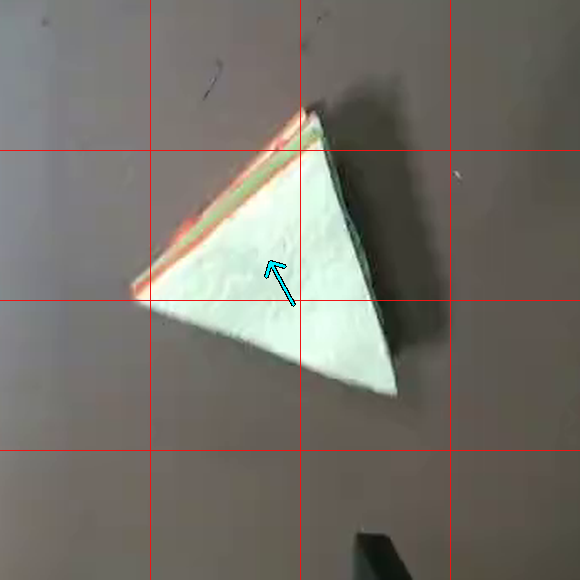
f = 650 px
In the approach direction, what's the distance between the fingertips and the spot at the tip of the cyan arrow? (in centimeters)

16.1

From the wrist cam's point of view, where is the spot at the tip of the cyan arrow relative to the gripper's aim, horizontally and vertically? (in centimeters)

3.9 to the right, 6.1 up

